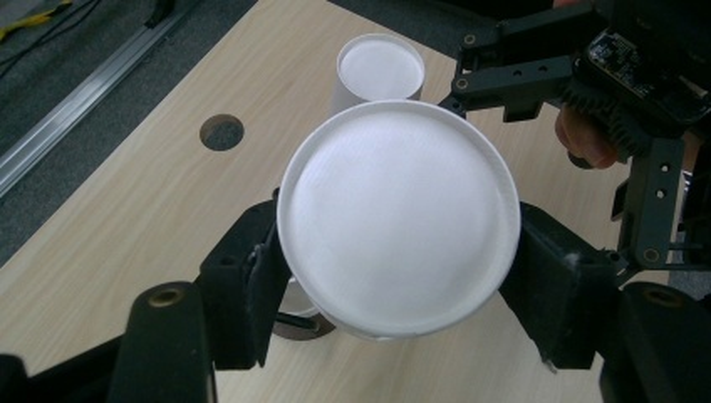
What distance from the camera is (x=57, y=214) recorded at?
0.37 metres

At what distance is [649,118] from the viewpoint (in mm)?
137

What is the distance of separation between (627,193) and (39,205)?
134.4cm

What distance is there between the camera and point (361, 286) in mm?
78

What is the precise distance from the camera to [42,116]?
1.13 m

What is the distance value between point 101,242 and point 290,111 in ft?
0.80

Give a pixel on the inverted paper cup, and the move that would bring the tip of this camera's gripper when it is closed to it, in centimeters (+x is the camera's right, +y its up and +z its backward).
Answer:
(399, 222), offset (0.0, 0.3, 3.3)

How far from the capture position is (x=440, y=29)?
1.35m

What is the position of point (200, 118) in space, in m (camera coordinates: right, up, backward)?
(-0.183, 0.098, -0.425)

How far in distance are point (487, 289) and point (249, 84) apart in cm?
43.4

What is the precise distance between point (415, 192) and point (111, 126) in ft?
4.38

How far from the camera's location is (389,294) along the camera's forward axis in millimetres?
77

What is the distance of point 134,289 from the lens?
351 mm

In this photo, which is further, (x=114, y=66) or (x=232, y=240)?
(x=114, y=66)

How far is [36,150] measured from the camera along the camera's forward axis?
1066 mm

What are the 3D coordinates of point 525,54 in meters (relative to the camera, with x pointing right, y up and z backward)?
(0.077, 0.067, -0.164)

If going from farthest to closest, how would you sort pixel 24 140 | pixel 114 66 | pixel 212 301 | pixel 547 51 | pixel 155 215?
pixel 114 66, pixel 24 140, pixel 155 215, pixel 547 51, pixel 212 301

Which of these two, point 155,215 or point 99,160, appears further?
point 99,160
